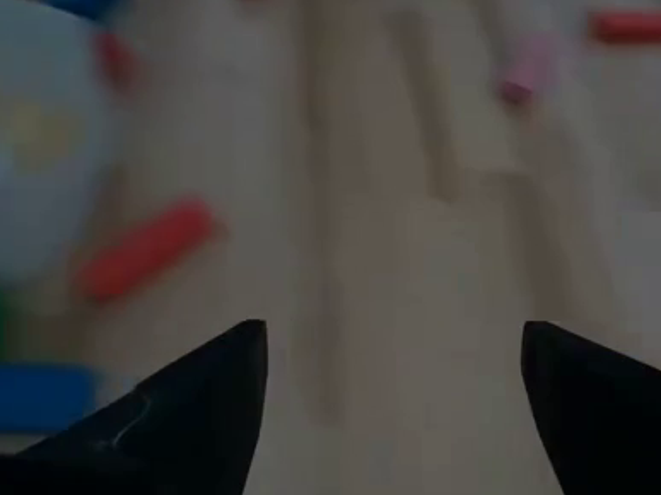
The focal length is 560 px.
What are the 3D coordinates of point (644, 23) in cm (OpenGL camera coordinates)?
(26.8, 19.1, -46.2)

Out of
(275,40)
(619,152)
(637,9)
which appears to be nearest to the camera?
(619,152)

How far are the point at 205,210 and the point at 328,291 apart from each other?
0.084 m

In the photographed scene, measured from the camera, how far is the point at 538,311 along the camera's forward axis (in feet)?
1.034

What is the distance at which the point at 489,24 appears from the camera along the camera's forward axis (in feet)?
1.518

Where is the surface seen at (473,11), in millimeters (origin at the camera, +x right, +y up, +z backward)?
(123, 203, -472)

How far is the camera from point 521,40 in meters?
0.455

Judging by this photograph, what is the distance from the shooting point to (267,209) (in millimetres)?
340

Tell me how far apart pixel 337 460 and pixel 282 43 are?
0.309m

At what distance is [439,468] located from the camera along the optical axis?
0.864ft

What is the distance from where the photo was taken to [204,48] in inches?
16.46

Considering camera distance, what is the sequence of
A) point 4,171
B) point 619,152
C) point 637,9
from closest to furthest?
1. point 4,171
2. point 619,152
3. point 637,9

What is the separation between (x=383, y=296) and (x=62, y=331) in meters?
0.170

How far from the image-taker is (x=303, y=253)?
32.5 centimetres

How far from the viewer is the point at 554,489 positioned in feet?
0.858

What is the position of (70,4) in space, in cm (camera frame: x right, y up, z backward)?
(-18.2, 17.0, -39.2)

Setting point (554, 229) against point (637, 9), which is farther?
point (637, 9)

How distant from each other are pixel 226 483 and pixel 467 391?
0.732ft

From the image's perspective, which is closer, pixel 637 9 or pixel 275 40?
pixel 275 40

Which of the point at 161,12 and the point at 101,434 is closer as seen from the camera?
the point at 101,434

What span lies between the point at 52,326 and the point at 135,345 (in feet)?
0.148

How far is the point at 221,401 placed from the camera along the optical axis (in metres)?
0.079

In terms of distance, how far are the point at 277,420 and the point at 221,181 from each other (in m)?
0.154
